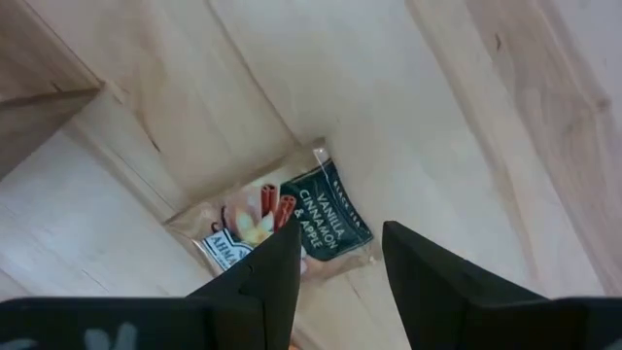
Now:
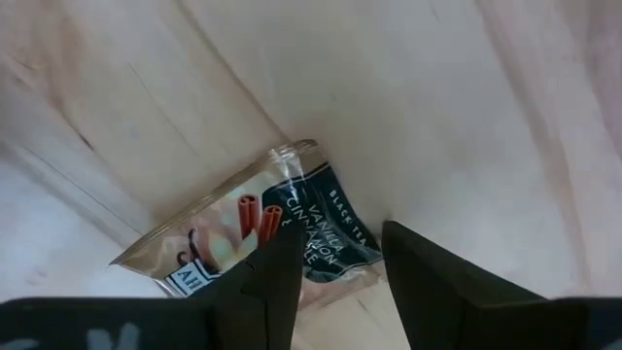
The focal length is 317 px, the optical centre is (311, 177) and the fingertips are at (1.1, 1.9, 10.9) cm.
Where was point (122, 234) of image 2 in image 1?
[163, 213]
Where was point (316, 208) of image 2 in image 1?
[324, 196]
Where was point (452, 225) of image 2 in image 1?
[425, 217]
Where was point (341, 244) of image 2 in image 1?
[342, 228]
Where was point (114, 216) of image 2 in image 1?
[161, 199]
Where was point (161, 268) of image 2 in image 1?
[199, 232]
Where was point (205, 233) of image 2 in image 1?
[233, 210]
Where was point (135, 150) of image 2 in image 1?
[188, 149]
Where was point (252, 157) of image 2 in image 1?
[273, 157]
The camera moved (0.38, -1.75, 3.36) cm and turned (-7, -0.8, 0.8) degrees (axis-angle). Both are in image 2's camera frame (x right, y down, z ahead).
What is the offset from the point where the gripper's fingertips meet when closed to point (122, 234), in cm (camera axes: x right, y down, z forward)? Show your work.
Same point in image 1: (163, 213)
Lens distortion: small
With the camera's turn undone = (163, 213) rotated by (7, 0.8, -0.8) degrees = (170, 176)
Disparity in y = 176 − 234 = -58 px
Pixels from centre = 176 − 177 = -1 px
Depth = (focal length × move down − pixels from centre × move ahead) ÷ disparity = (317 × (-1.75) − (-1) × 3.36) ÷ (-58) = (-554.75 − (-3.36)) ÷ (-58) = -551.39 ÷ (-58) = 9.5 cm
Right of the camera = (x − centre x) × depth ÷ focal length = (122 − 311) × 9.5 ÷ 317 = -5.7 cm
Down from the camera = (y − centre y) × depth ÷ focal length = (234 − 177) × 9.5 ÷ 317 = 1.7 cm
From the fingertips = (right, down, depth) − fingertips = (-5.7, 1.7, 9.5) − (1.1, 1.9, 10.9) = (-6.8, -0.2, -1.4) cm
Between the fingers? no
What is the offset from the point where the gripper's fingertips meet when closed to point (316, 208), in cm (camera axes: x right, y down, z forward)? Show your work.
Same point in image 1: (324, 196)
Lens distortion: small
With the camera's turn undone = (324, 196) rotated by (7, 0.8, -0.8) degrees = (328, 157)
Disparity in y = 157 − 208 = -51 px
Pixels from centre = 157 − 177 = -20 px
Depth = (focal length × move down − pixels from centre × move ahead) ÷ disparity = (317 × (-1.75) − (-20) × 3.36) ÷ (-51) = (-554.75 − (-67.2)) ÷ (-51) = -487.55 ÷ (-51) = 9.6 cm
Right of the camera = (x − centre x) × depth ÷ focal length = (316 − 311) × 9.6 ÷ 317 = 0.2 cm
Down from the camera = (y − centre y) × depth ÷ focal length = (208 − 177) × 9.6 ÷ 317 = 0.9 cm
From the fingertips = (right, down, depth) − fingertips = (0.2, 0.9, 9.6) − (1.1, 1.9, 10.9) = (-0.9, -1.0, -1.3) cm
Between the fingers? maybe
